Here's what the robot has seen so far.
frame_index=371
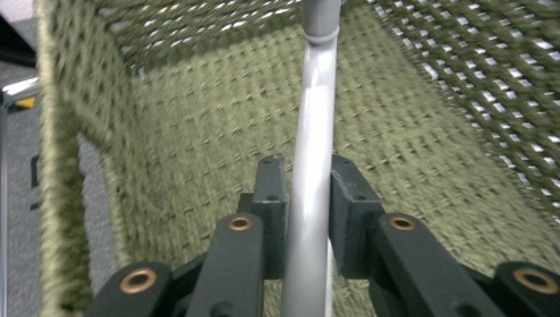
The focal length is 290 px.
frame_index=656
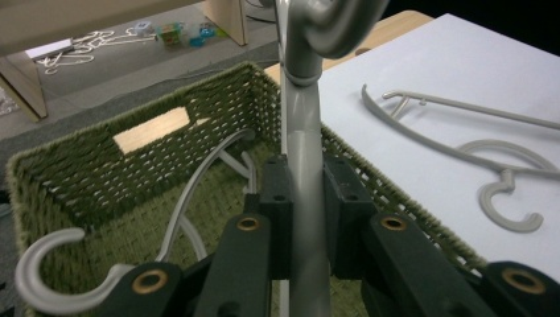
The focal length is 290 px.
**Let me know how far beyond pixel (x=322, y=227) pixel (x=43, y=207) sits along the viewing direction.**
16.6 centimetres

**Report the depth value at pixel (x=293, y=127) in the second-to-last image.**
23.3 centimetres

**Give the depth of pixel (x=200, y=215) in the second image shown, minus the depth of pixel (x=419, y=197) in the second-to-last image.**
13.7 centimetres

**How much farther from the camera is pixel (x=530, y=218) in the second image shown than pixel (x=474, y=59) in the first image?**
12.4 centimetres

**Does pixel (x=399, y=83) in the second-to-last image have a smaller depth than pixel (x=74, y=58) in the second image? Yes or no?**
yes

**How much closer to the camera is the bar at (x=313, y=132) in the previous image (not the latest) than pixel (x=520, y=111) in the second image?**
34.8 centimetres

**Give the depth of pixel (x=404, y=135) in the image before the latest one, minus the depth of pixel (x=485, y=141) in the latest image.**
-17.6 centimetres

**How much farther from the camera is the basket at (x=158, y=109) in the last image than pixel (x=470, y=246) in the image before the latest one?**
11.9 centimetres

